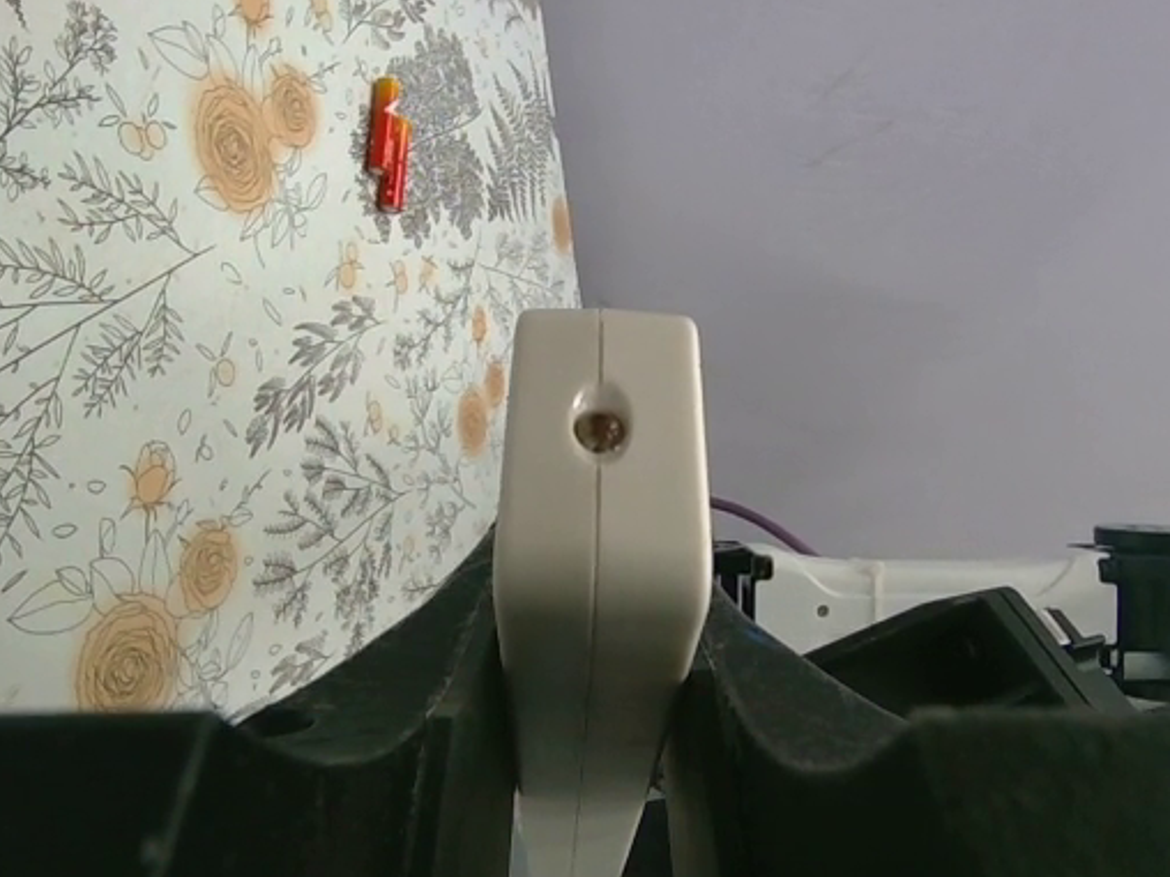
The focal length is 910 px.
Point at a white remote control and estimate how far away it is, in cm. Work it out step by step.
Position in the image: (602, 581)
Endpoints: (496, 600), (708, 600)
Span in the image = 708 − 496 = 212 px
Actual span ≈ 2.0 cm
Distance from the camera = focal length × actual span ÷ span in the image = 910 × 2.0 ÷ 212 = 8.6 cm
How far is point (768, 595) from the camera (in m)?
0.477
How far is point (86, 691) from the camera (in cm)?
24.4
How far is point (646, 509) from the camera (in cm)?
8.5
